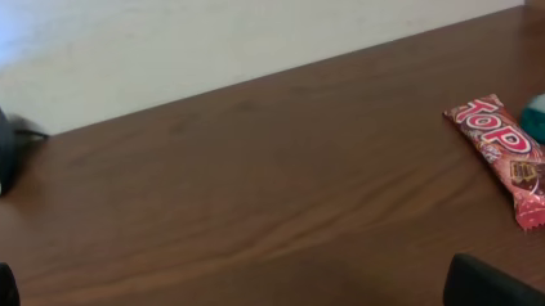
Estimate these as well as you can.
[request] Which of the two, the point at (135,10) or the red Top candy bar located at (525,160), is further from the camera?
[reply] the point at (135,10)
[request] Work out how much farther the point at (389,147) lies from the camera than the point at (287,265) does.
[reply] about 10.5 cm
[request] The point at (23,79) or the point at (83,300): which one is nearer the camera?
[reply] the point at (83,300)
